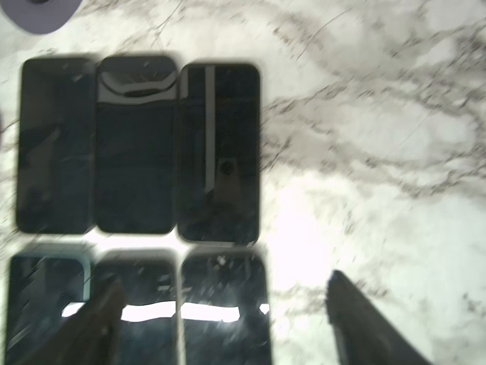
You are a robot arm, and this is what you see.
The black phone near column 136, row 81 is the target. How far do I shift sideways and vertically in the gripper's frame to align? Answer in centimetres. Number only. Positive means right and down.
[-6.8, -4.4]
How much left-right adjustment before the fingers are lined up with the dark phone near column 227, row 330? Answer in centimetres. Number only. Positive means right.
+1.1
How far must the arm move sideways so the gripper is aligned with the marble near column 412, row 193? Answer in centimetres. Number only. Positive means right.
+16.9
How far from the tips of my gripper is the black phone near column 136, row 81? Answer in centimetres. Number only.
17.6
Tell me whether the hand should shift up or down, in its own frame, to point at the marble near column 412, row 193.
down
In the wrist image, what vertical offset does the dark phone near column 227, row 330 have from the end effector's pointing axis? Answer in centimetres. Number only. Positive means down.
+12.8
